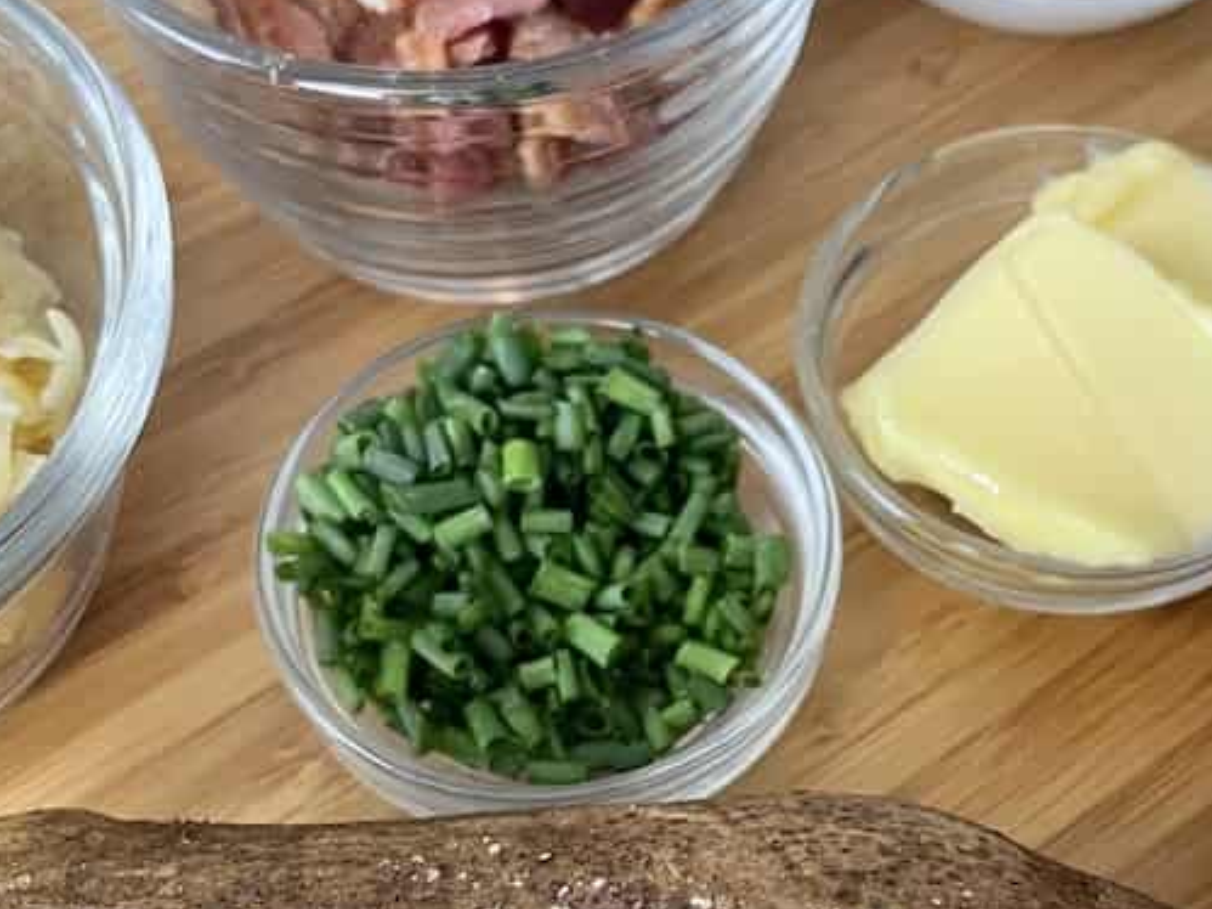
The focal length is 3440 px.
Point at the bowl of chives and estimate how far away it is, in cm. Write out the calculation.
Pixel: (552, 565)
Opposite edges: (261, 594), (839, 535)
Apparent size = √((839 − 261)² + (594 − 535)²) = 581 px
True size ≈ 5.9 cm
Distance = focal length × true size / apparent size = 3440 × 5.9 / 581 = 34.9 cm
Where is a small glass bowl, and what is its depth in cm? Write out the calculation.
Pixel: (708, 747)
Opposite edges: (280, 676), (841, 523)
Apparent size = √((841 − 280)² + (676 − 523)²) = 581 px
True size ≈ 6.0 cm
Distance = focal length × true size / apparent size = 3440 × 6.0 / 581 = 35.5 cm
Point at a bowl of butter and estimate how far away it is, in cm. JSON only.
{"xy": [1072, 368], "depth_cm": 36.1}
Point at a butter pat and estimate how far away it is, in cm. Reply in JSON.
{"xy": [1079, 404], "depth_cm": 36.1}
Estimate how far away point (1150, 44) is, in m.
0.406
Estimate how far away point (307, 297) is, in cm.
38.9
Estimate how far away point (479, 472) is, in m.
0.350
